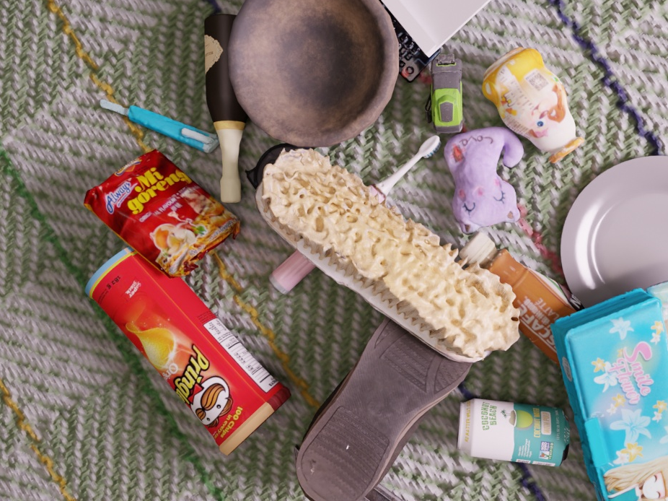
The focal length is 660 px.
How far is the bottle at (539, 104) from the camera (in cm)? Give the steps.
Opposite edges: (500, 57), (569, 153)
Physical span parallel to the image plane ≈ 11.2 cm
Span in pixels = √((569 − 500)² + (153 − 57)²) = 118 px
Depth = focal length × physical span ÷ span in pixels = 660 × 11.2 ÷ 118 = 62.6 cm
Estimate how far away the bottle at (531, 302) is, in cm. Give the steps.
Opposite edges: (458, 253), (555, 345)
Physical span parallel to the image plane ≈ 12.7 cm
Span in pixels = √((555 − 458)² + (345 − 253)²) = 134 px
Depth = focal length × physical span ÷ span in pixels = 660 × 12.7 ÷ 134 = 62.6 cm
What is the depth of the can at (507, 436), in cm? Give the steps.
Opposite edges: (459, 426), (570, 439)
Physical span parallel to the image plane ≈ 10.8 cm
Span in pixels = √((570 − 459)² + (439 − 426)²) = 112 px
Depth = focal length × physical span ÷ span in pixels = 660 × 10.8 ÷ 112 = 63.6 cm
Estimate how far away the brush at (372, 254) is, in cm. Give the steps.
Opposite edges: (264, 165), (511, 346)
Physical span parallel to the image plane ≈ 27.9 cm
Span in pixels = √((511 − 264)² + (346 − 165)²) = 306 px
Depth = focal length × physical span ÷ span in pixels = 660 × 27.9 ÷ 306 = 60.2 cm
